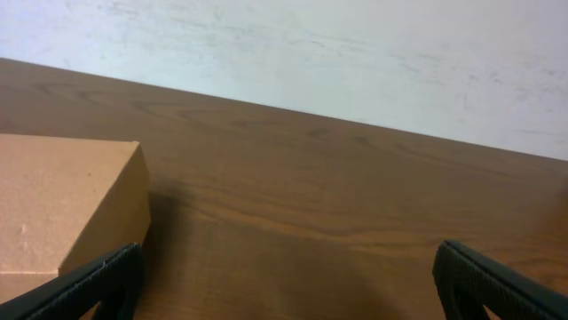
From the tips of the fingers, how far forward along the approach axis is the cardboard at pixel 75,212? I need it in cm. -> Roughly 7.1 centimetres.
The gripper must shift which way to line up with the cardboard at pixel 75,212, left or right? -> Left.
